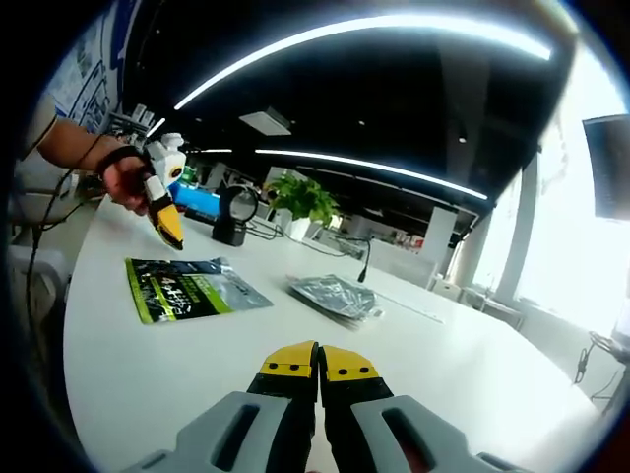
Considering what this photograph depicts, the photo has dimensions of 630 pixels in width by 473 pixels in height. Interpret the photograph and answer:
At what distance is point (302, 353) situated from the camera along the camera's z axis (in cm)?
9.1

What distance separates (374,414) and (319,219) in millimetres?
961

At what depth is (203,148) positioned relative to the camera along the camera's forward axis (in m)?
4.67

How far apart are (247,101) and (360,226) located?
384.8 cm

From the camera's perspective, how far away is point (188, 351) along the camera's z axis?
106 mm

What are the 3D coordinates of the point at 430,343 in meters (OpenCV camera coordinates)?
(0.166, 0.161, 0.276)

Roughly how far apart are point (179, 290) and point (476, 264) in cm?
431.1

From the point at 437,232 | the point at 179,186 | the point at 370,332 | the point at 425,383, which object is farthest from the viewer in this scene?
the point at 437,232

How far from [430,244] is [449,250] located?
628mm

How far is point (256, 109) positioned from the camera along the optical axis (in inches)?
132.48

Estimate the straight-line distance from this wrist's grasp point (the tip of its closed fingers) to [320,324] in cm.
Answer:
12.0

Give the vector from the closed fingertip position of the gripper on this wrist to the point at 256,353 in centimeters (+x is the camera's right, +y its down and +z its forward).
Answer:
(-6.7, 3.2, 1.4)

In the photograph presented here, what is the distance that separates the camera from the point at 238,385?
100 millimetres

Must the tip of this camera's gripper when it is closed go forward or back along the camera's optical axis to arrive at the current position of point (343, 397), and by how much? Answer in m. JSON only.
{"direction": "back", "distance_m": 0.066}

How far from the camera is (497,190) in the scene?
2816 millimetres

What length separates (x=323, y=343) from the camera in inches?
7.72

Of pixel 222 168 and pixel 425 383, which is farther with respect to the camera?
pixel 222 168

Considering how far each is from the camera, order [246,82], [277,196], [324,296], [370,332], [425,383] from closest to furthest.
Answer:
[425,383], [370,332], [324,296], [277,196], [246,82]

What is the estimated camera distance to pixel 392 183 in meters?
4.35

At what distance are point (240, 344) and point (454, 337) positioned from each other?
391mm

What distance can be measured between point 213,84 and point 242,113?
1.15 metres

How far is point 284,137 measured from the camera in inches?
170.12

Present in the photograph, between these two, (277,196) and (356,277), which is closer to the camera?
(356,277)

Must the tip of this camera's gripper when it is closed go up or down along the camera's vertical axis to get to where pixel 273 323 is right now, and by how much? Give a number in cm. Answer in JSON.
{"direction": "down", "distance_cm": 2.8}

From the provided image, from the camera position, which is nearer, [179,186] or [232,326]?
[232,326]

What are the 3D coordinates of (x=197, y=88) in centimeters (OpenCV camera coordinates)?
(-253.3, -302.0, 263.2)

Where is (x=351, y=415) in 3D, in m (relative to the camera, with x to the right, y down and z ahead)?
(0.008, 0.056, 0.050)
